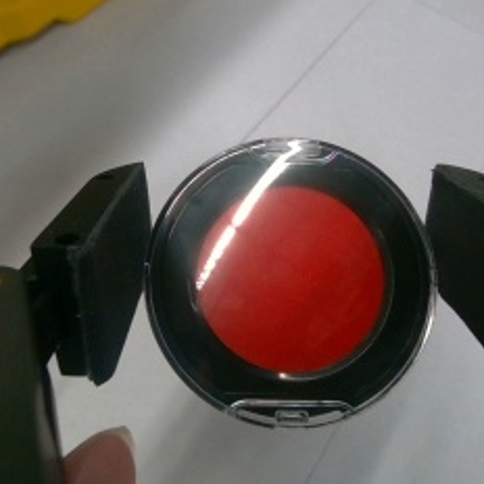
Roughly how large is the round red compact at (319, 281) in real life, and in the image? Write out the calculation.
True size ≈ 5.6 cm
Endpoints: (147, 281), (434, 281)
Size in the image = 434 - 147 = 287 px
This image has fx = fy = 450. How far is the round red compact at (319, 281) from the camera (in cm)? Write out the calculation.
Distance from the camera = focal length × true size / size in the image = 450 × 5.6 / 287 = 8.8 cm
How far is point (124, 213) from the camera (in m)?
0.093
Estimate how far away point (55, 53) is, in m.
0.213
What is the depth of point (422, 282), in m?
0.089
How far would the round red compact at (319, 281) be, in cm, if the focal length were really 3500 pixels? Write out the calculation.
Distance from the camera = focal length × true size / size in the image = 3500 × 5.6 / 287 = 68.3 cm
